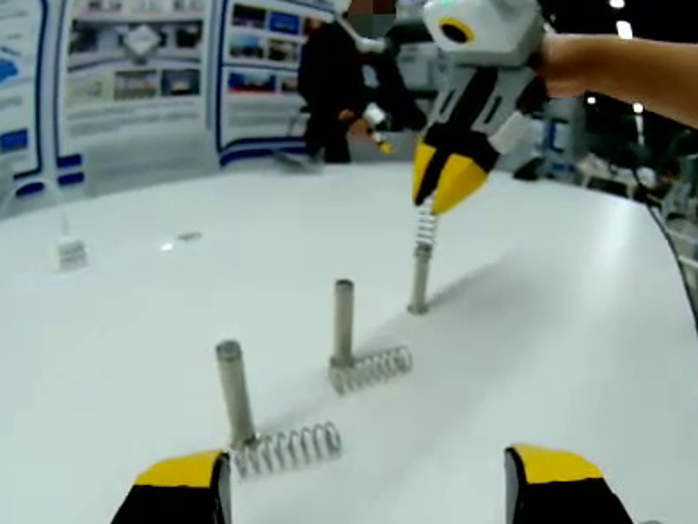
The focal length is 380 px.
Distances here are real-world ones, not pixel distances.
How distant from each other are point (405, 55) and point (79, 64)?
2.371 meters

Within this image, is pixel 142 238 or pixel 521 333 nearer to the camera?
pixel 521 333

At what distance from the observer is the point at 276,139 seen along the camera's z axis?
249.9 cm

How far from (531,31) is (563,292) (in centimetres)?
26.8

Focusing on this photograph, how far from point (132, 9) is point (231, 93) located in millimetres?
876

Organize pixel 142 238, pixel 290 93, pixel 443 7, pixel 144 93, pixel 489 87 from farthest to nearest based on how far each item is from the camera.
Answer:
pixel 290 93, pixel 144 93, pixel 142 238, pixel 489 87, pixel 443 7

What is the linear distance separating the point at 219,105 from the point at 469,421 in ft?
7.785

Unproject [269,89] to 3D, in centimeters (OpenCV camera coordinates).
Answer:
(-54.6, -117.2, 233.5)

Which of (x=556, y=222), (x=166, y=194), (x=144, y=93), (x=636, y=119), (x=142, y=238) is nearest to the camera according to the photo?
(x=142, y=238)

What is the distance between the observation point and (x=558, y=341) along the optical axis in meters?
0.267

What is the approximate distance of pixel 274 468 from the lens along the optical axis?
0.513 ft

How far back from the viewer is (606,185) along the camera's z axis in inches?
122.79

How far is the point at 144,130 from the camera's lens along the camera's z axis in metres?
1.829

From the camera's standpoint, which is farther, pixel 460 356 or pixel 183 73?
pixel 183 73

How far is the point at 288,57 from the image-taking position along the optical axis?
235.2 cm

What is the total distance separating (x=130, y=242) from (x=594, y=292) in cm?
59.8

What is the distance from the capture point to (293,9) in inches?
87.86

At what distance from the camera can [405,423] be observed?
18.9cm

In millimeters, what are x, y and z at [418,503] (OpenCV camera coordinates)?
(30, 106, 139)

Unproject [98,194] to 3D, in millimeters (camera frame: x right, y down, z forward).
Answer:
(-688, -192, 861)

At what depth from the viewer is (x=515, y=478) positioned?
0.083 metres

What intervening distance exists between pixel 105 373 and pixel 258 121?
2419mm

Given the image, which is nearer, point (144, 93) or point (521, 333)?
point (521, 333)
